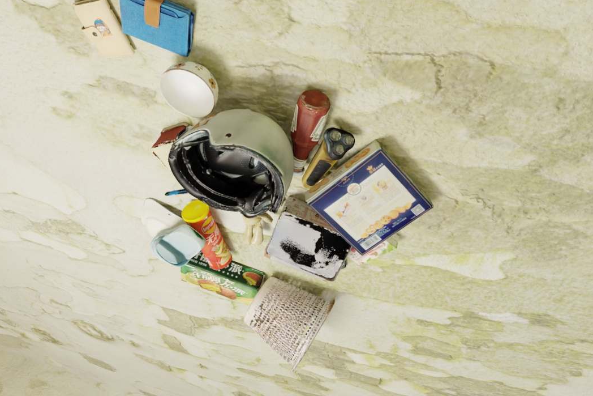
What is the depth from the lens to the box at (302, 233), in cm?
122.8
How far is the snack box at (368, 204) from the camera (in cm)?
102.9
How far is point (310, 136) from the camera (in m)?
0.969
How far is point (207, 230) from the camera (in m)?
1.329
